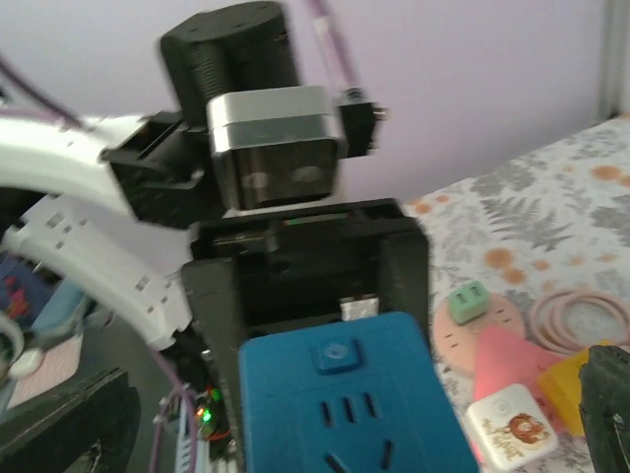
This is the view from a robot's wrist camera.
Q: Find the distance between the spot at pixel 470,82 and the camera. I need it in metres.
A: 0.712 m
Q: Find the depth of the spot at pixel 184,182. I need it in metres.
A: 0.267 m
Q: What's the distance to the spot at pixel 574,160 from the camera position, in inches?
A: 27.2 in
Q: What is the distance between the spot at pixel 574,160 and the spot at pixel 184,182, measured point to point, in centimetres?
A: 67.4 cm
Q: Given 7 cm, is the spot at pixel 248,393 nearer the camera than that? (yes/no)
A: no
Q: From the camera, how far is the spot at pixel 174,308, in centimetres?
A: 47.2 cm
